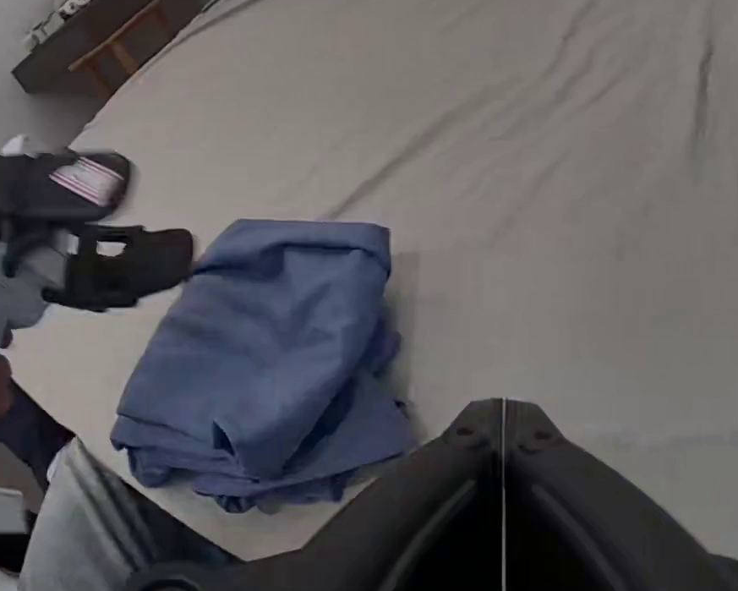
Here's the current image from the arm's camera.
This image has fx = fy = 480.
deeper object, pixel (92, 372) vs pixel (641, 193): Pixel (92, 372).
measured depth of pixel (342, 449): 277 mm.
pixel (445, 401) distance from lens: 282 mm.
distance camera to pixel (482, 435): 94 mm.
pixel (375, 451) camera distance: 272 mm.
